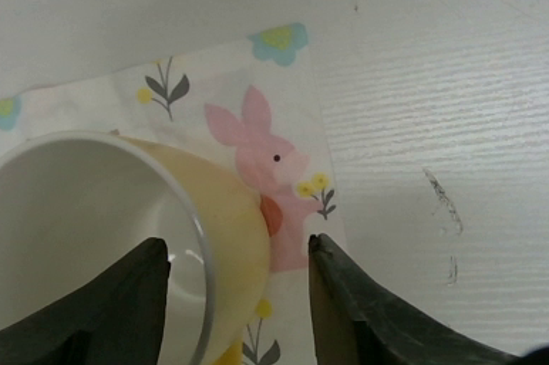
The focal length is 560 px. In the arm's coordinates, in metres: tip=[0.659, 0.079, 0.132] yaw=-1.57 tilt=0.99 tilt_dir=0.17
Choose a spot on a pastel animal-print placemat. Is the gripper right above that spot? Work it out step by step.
Pastel animal-print placemat: at (269, 148)
Where the gripper would land: (237, 245)
Gap right in the image ~ -0.011 m (measured in the arm's xy plane; from this camera angle, the point appears right of the landing spot)
Gap up in the image ~ 0.037 m
Image right, in the arm's axes = (cos(yaw), sin(yaw)) = (cos(-1.57), sin(-1.57)) = (0.001, -1.000)
Image up, in the arm's axes = (-sin(yaw), cos(yaw)) = (1.000, 0.001)
Move = gap right * image right + gap up * image up = -0.011 * (0.001, -1.000) + 0.037 * (1.000, 0.001) = (0.037, 0.011) m
New position = tip + move = (0.659, 0.079) + (0.037, 0.011) = (0.696, 0.090) m
Distance to move = sqrt(0.037**2 + 0.011**2) = 0.039 m
Lined up (within 0.02 m)? 0.039 >= 0.02, so no
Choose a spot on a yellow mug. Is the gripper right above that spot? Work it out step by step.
Yellow mug: at (86, 256)
Where the gripper would land: (237, 245)
Gap right in the image ~ -0.067 m
Gap up in the image ~ -0.005 m
Image right, in the arm's axes = (cos(yaw), sin(yaw)) = (cos(-1.57), sin(-1.57)) = (0.001, -1.000)
Image up, in the arm's axes = (-sin(yaw), cos(yaw)) = (1.000, 0.001)
Move = gap right * image right + gap up * image up = -0.067 * (0.001, -1.000) + (-0.005) * (1.000, 0.001) = (-0.005, 0.067) m
New position = tip + move = (0.659, 0.079) + (-0.005, 0.067) = (0.654, 0.146) m
Distance to move = sqrt((-0.005)**2 + 0.067**2) = 0.067 m
Lined up (within 0.02 m)? 0.067 >= 0.02, so no
